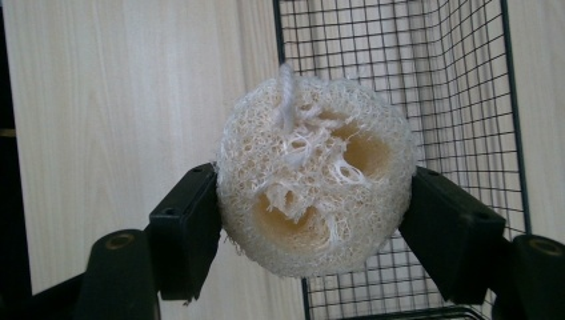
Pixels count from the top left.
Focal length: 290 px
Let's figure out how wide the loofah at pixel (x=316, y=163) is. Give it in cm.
5.8 cm.
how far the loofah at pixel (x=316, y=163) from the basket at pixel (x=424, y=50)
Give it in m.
0.237 m.
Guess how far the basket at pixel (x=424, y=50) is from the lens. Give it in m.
0.259 m.
